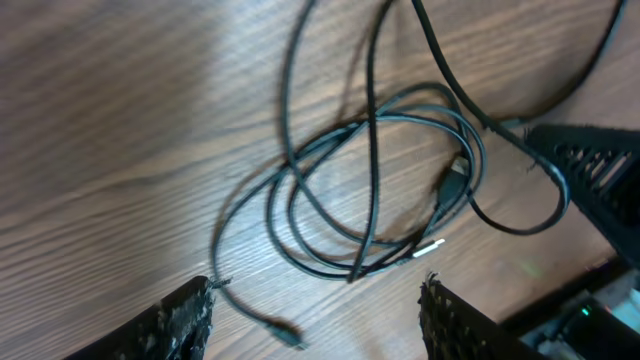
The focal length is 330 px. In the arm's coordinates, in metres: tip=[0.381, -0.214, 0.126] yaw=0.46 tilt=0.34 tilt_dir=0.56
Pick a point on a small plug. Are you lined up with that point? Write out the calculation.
Small plug: pixel (287, 334)
Where the gripper would land: (252, 152)
Gap right in the picture ≈ 0.017 m
Gap up in the picture ≈ -0.173 m
Picture right, in the arm's axes = (cos(yaw), sin(yaw)) = (cos(0.46), sin(0.46)) = (0.896, 0.444)
Picture up, in the arm's axes = (-sin(yaw), cos(yaw)) = (-0.444, 0.896)
Move = gap right × picture right + gap up × picture up = 0.017 × (0.896, 0.444) + (-0.173) × (-0.444, 0.896) = (0.092, -0.147) m
Target = tip + move = (0.381, -0.214) + (0.092, -0.147) = (0.473, -0.361) m
Distance to move = √(0.092² + (-0.147)²) = 0.173 m
Lined up (within 0.02 m)? 0.173 ≥ 0.02, so no
